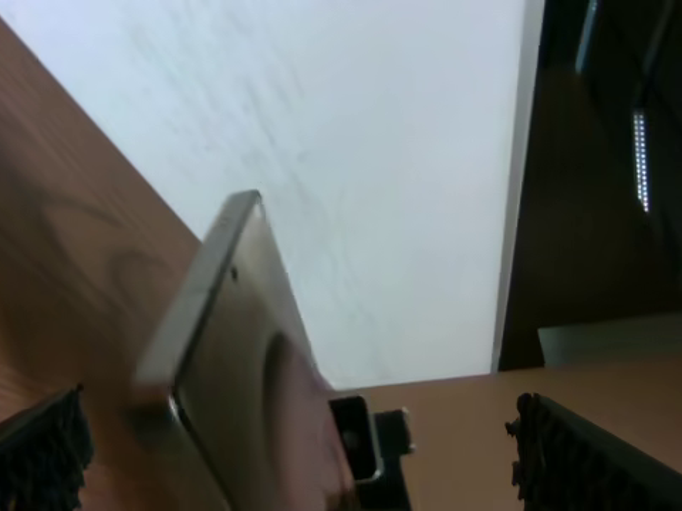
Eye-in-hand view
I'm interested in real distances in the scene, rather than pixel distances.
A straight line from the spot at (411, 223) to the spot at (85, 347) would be 36.2 cm long.
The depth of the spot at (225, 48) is 34.4 cm.
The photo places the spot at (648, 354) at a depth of 92.9 cm.
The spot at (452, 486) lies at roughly 88.2 cm from the camera.
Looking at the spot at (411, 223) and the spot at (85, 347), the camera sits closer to the spot at (85, 347).
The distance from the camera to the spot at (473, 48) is 35.8 cm.
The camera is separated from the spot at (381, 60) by 36.1 cm.
